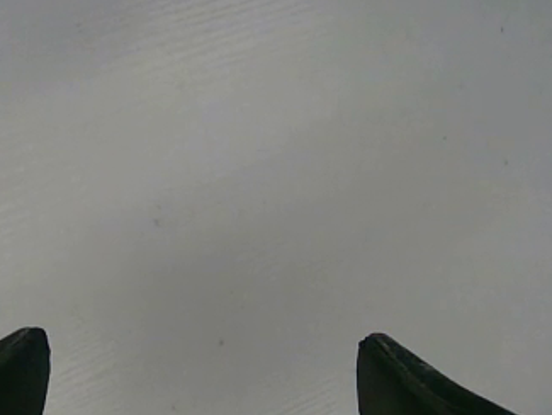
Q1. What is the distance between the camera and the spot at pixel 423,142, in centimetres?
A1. roughly 34.9 centimetres

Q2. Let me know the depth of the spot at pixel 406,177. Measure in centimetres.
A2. roughly 34.8 centimetres

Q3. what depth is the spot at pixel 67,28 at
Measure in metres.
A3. roughly 0.272 metres

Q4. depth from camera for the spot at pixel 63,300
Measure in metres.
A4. roughly 0.285 metres

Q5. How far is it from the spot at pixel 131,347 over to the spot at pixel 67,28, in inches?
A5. roughly 5.6 inches

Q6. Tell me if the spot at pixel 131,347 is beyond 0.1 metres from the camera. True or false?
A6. true

